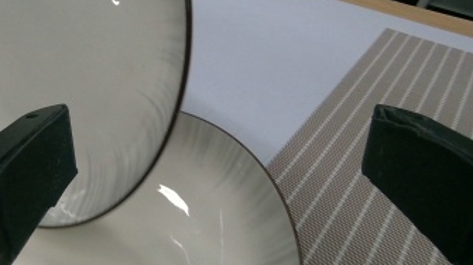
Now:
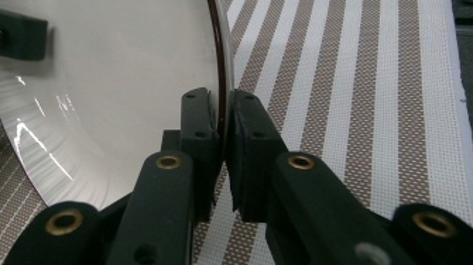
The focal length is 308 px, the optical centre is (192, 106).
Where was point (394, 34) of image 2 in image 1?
out of view
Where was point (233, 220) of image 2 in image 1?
out of view
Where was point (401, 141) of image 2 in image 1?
out of view
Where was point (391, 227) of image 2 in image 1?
on the gripper
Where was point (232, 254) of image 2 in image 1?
out of view
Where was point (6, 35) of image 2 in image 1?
moved
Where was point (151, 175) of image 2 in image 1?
on the gripper
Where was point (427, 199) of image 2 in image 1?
out of view
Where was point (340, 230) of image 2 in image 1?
on the gripper
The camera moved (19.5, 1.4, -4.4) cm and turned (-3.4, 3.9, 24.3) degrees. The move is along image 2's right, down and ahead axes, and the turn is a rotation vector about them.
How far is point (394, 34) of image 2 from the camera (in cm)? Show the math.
Match in image 1: out of view, so can't triangulate
Estimated depth ≈ 19.5 cm
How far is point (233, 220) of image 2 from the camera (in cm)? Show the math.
Match in image 1: out of view, so can't triangulate
Estimated depth ≈ 14.8 cm
